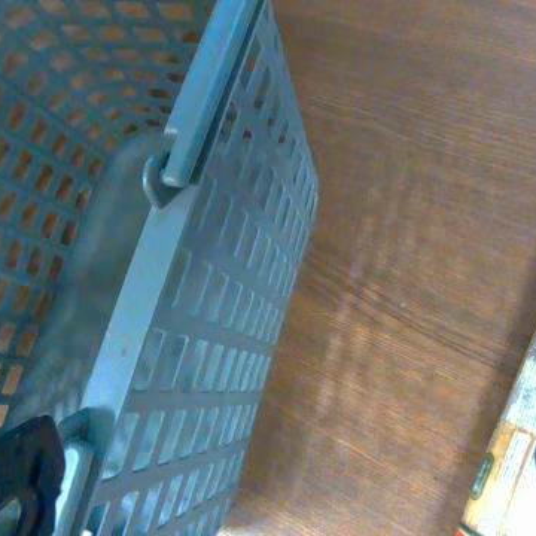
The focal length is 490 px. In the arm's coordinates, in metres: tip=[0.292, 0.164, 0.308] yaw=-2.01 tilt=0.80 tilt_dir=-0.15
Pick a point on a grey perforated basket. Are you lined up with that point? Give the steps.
Grey perforated basket: at (39, 118)
Going straight down, the gripper lands at: (411, 426)
Offset right in the picture: about -0.281 m
Offset up in the picture: about 0.240 m
Picture right, in the arm's axes = (cos(yaw), sin(yaw)) = (cos(-2.01), sin(-2.01)) = (-0.425, -0.905)
Picture up, in the arm's axes = (-sin(yaw), cos(yaw)) = (0.905, -0.425)
Move = offset right * picture right + offset up * picture up = -0.281 * (-0.425, -0.905) + 0.240 * (0.905, -0.425) = (0.337, 0.152) m
New position = tip + move = (0.292, 0.164) + (0.337, 0.152) = (0.629, 0.316) m
Distance to move = sqrt(0.337^2 + 0.152^2) = 0.370 m
Lined up (within 0.02 m)? 0.370 >= 0.02, so no
